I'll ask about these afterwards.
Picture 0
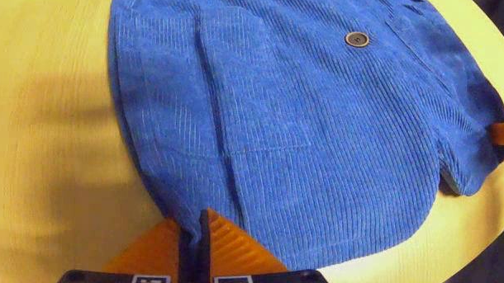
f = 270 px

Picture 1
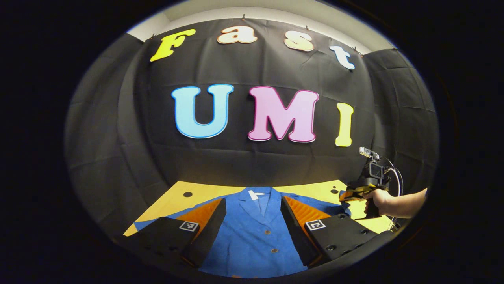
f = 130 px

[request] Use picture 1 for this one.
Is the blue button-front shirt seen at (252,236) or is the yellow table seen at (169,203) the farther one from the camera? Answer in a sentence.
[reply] The yellow table is the more distant one.
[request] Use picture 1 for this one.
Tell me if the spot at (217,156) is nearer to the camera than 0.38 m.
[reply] no
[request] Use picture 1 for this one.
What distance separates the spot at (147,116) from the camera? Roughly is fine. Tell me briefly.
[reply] 0.59 m from the camera.
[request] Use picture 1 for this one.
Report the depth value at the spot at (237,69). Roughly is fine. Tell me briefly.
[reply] 0.53 m from the camera.
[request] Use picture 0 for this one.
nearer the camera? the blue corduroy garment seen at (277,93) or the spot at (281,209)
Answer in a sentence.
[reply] The spot at (281,209) is the nearer one.
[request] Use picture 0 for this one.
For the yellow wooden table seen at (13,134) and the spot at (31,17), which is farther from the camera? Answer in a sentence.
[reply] The spot at (31,17) is deeper.
